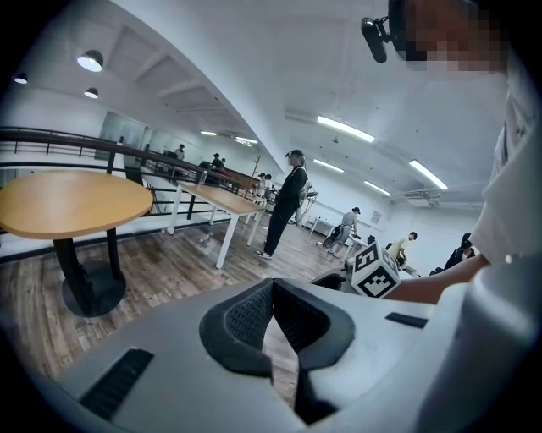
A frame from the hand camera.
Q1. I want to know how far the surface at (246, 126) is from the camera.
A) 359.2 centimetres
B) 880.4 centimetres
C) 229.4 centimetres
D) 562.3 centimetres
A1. C) 229.4 centimetres

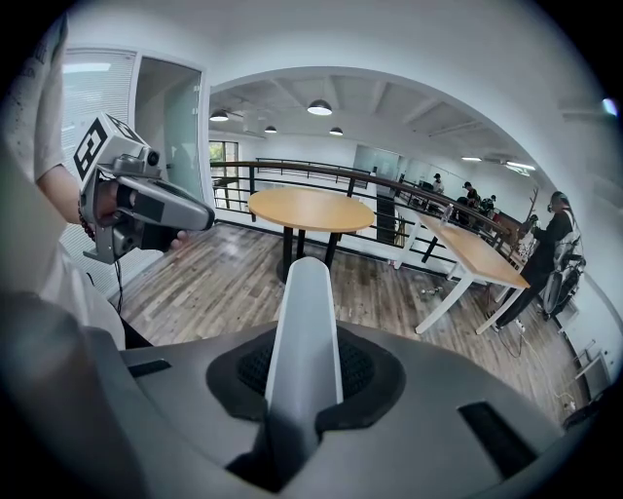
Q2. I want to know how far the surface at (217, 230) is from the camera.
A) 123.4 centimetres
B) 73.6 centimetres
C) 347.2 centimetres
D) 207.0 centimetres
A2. D) 207.0 centimetres

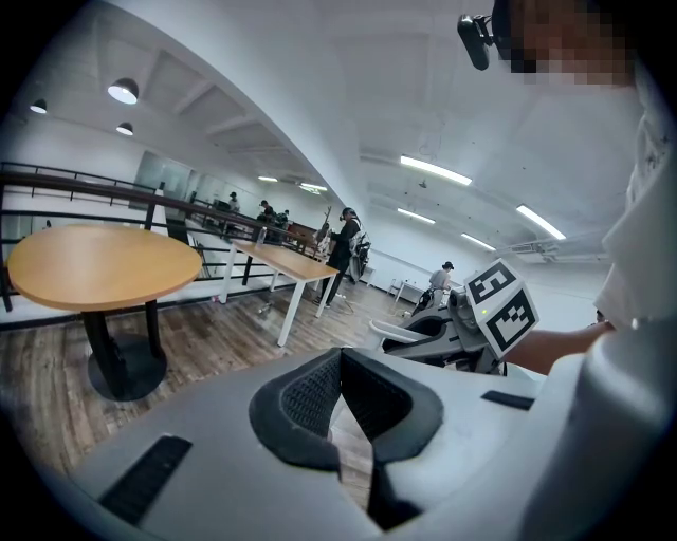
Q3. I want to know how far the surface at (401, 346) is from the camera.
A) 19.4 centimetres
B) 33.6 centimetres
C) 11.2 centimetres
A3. A) 19.4 centimetres

